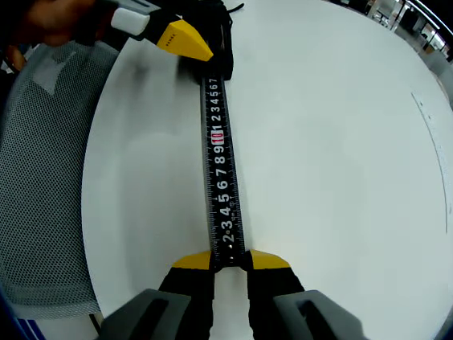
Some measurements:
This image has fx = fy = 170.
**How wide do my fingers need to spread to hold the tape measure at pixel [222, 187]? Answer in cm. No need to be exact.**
2cm

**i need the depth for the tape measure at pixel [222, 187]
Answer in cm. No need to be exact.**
12cm

